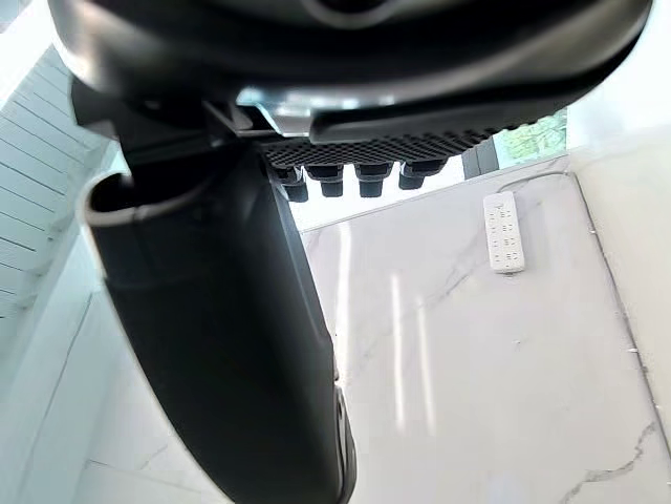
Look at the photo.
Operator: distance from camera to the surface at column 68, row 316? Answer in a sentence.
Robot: That's 1216mm.
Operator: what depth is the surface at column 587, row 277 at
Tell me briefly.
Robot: Depth: 685mm.
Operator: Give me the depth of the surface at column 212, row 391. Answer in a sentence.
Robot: The camera is 57mm from the surface at column 212, row 391.
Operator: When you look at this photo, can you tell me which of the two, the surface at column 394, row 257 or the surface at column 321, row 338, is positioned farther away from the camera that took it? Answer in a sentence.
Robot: The surface at column 394, row 257, it's more distant.
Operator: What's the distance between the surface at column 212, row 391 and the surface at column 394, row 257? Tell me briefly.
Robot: Straight line: 914mm.
